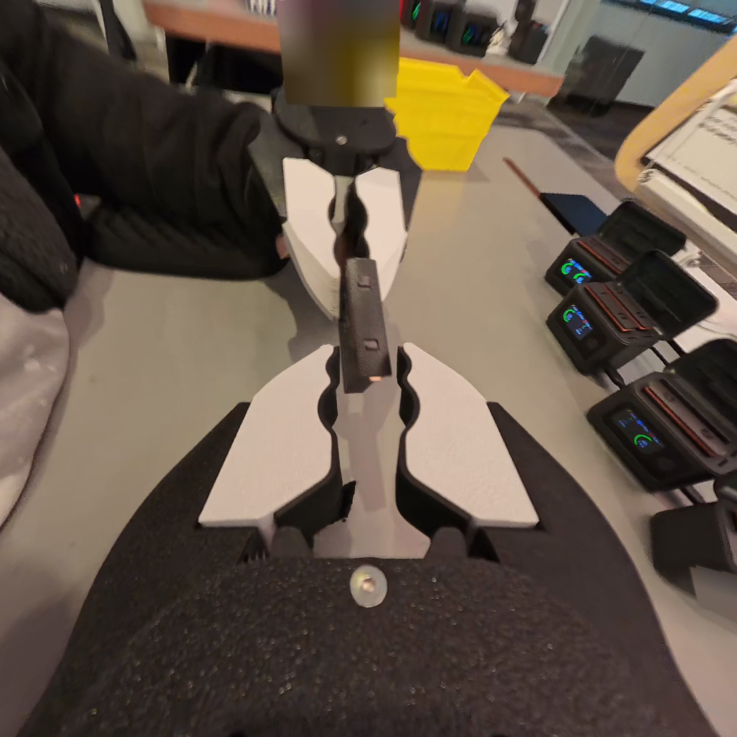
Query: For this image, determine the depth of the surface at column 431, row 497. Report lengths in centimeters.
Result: 6.7 cm
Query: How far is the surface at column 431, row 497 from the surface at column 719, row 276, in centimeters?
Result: 69.3 cm
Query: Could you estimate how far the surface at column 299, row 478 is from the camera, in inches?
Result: 2.8 in
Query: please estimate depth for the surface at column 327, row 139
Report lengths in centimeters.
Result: 17.2 cm
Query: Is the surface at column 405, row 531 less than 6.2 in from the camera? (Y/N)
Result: N
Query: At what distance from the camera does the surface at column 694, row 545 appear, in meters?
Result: 0.189 m
